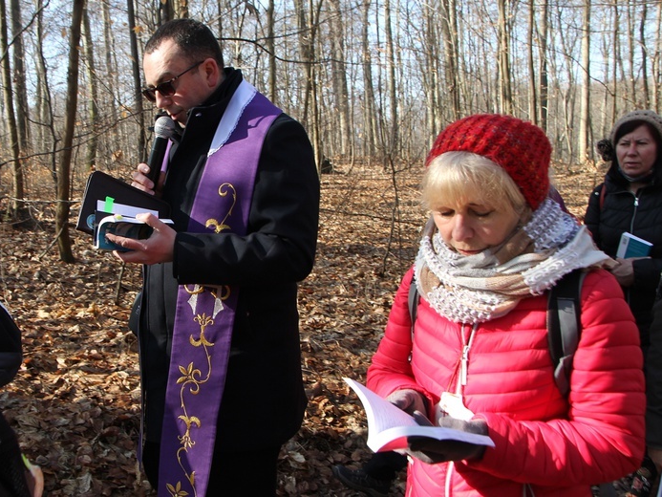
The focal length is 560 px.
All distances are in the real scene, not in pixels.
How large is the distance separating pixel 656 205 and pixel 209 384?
8.95 feet

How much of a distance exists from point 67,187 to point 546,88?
24573 millimetres

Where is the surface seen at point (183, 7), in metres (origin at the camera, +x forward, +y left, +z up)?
(5.70, 1.50, 2.45)

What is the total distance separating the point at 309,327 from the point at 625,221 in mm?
3433

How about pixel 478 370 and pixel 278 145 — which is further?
pixel 278 145

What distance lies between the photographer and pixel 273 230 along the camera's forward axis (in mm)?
1946

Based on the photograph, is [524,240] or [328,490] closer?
[524,240]

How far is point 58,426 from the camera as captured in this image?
3622 mm

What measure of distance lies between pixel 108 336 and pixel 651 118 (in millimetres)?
4602

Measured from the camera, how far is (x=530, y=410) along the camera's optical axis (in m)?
1.52

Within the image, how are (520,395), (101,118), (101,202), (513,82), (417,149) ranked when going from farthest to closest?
(513,82), (417,149), (101,118), (101,202), (520,395)

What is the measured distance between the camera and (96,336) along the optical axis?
5126 mm

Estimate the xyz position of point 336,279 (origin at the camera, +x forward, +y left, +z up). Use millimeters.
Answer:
(7782, -79, -430)

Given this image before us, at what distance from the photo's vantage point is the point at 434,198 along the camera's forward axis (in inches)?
61.8

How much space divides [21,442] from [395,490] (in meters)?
2.34

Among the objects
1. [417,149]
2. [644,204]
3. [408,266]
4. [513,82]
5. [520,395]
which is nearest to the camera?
[520,395]

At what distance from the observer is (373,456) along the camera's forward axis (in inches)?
140

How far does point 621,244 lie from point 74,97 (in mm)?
5270

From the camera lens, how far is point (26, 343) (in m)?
4.77

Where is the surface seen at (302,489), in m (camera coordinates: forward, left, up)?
(3.49, 0.18, -1.50)

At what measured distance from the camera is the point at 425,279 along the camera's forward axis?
1730 mm

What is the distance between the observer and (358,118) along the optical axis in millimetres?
45771
